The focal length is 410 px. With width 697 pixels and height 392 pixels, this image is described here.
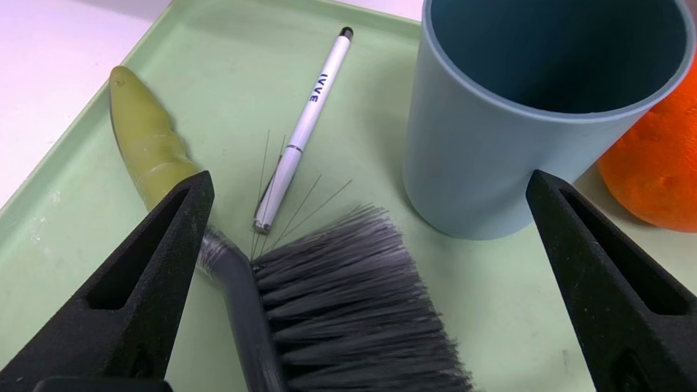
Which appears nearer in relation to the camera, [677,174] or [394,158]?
[677,174]

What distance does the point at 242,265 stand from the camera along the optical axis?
0.163 m

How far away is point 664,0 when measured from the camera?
0.120 metres

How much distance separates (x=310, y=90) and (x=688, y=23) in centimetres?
17.2

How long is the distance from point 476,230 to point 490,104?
85 mm

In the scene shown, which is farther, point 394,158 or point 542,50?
point 394,158

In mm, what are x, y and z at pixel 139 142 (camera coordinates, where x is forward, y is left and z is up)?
(196, 102, 26)

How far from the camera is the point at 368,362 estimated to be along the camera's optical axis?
5.35 inches

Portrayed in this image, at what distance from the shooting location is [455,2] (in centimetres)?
13.9

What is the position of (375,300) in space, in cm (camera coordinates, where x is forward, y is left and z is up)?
(14.6, -0.9, -3.7)

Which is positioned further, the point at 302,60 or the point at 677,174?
the point at 302,60

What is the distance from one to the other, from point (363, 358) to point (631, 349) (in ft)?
0.271

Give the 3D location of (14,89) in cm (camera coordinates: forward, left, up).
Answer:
(25.2, 21.2, 6.8)

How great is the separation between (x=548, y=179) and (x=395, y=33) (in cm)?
16.9

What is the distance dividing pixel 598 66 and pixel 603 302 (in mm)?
101

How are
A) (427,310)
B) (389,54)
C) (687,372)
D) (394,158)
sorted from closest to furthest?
1. (687,372)
2. (427,310)
3. (394,158)
4. (389,54)

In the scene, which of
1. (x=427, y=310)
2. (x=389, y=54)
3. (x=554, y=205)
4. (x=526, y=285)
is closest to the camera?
(x=554, y=205)

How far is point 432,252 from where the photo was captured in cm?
19.7

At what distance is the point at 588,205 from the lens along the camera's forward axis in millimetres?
101

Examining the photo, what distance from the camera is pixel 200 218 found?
106 millimetres

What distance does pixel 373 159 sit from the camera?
22.0 cm

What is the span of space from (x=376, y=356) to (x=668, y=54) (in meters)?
0.126

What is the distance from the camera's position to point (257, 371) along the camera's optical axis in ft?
0.449
